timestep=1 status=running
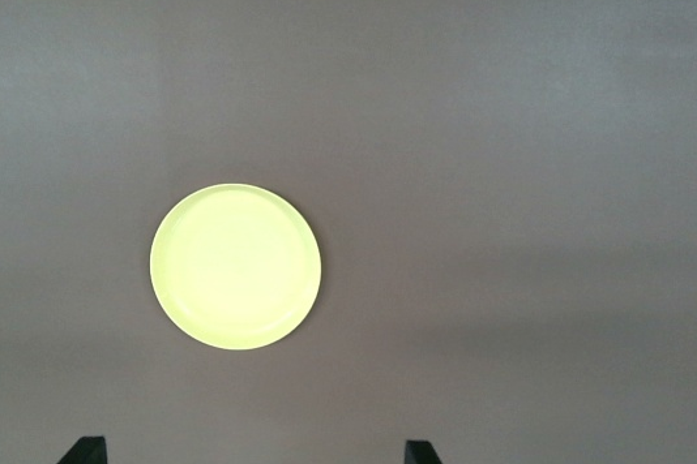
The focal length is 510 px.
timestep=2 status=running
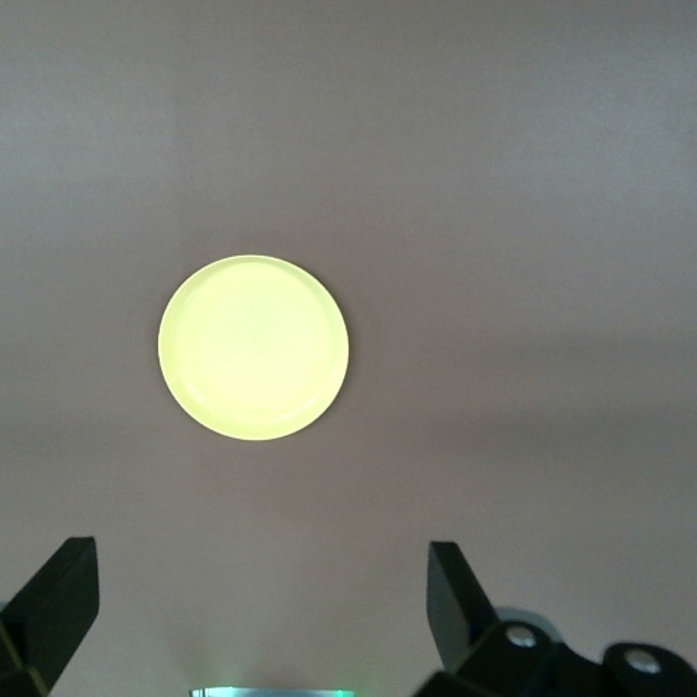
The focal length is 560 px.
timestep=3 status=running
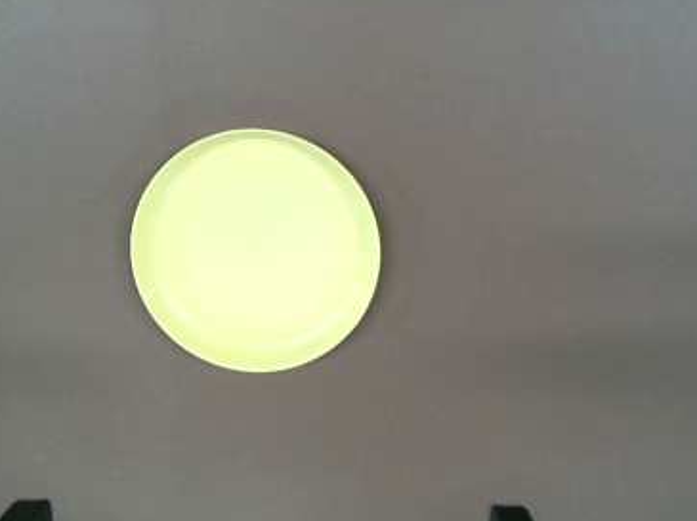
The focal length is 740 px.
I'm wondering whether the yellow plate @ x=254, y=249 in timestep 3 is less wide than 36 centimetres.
Yes
